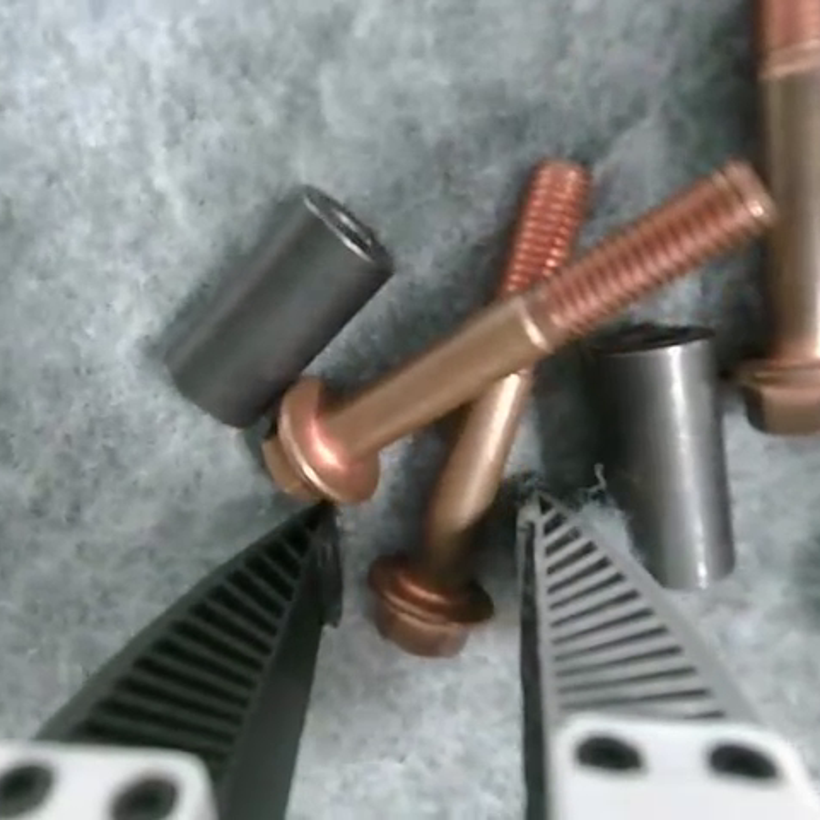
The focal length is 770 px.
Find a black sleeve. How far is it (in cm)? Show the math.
Location: (279, 306)
Opposite edges: (189, 398), (355, 214)
Span in the image = √((355 - 189)² + (398 - 214)²) = 248 px
Real span ≈ 3.6 cm
Depth = focal length · real span / span in the image = 770 · 3.6 / 248 = 11.2 cm
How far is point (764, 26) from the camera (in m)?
0.09
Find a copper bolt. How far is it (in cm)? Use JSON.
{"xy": [468, 470], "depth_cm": 11.0}
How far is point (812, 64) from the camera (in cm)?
8.8
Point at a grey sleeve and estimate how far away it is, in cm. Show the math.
Location: (667, 451)
Opposite edges: (643, 324), (681, 589)
Span in the image = √((681 - 643)² + (589 - 324)²) = 268 px
Real span ≈ 3.6 cm
Depth = focal length · real span / span in the image = 770 · 3.6 / 268 = 10.3 cm
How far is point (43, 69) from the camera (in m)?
0.12
